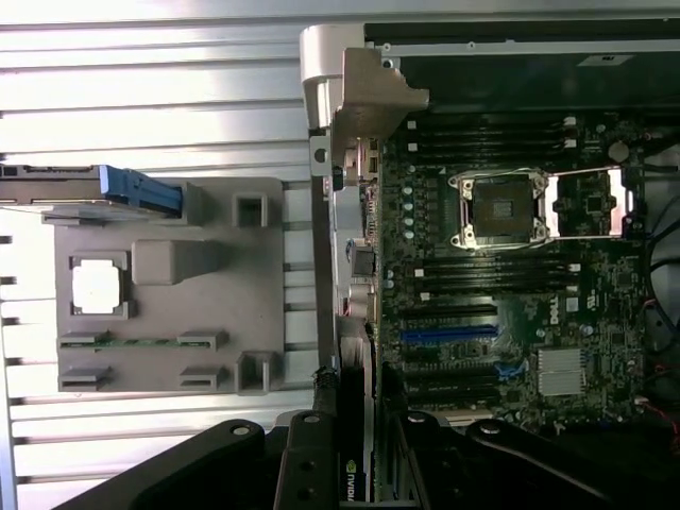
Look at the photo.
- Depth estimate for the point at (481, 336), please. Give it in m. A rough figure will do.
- 0.40 m
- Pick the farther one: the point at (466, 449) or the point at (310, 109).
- the point at (310, 109)
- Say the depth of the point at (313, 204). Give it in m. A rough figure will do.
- 0.39 m
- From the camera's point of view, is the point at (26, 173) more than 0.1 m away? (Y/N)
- Y
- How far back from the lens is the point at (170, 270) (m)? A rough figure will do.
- 0.26 m
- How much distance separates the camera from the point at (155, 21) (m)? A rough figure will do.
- 0.40 m
